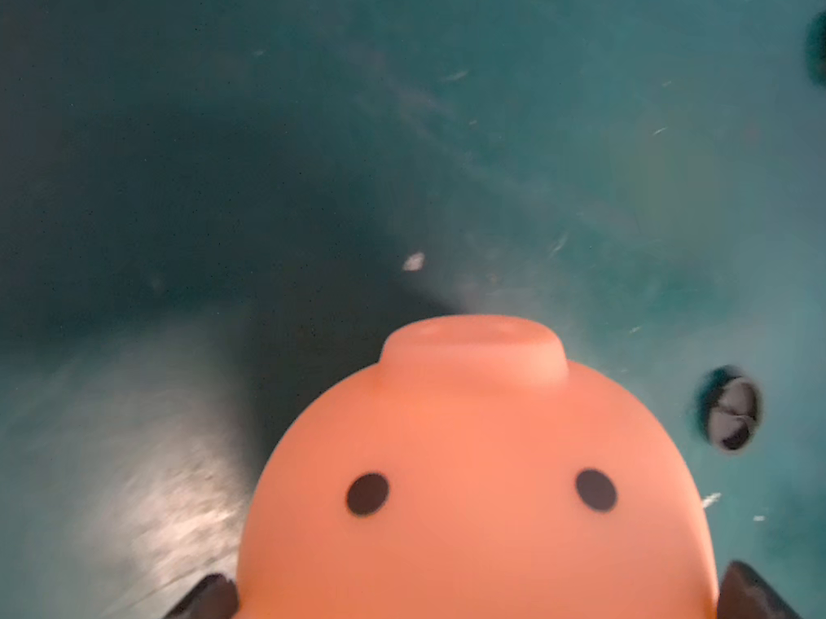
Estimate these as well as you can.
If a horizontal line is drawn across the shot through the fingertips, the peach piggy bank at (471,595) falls below it.
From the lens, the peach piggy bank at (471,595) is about 0.09 m away.
